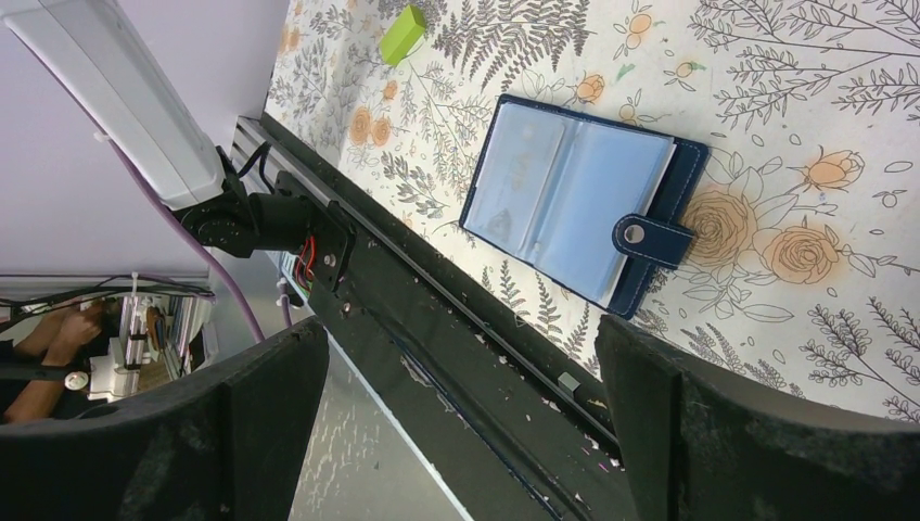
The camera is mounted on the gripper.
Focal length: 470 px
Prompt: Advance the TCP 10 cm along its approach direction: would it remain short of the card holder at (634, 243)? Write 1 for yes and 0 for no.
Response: 0

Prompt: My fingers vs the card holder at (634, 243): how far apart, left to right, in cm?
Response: 8.7 cm right

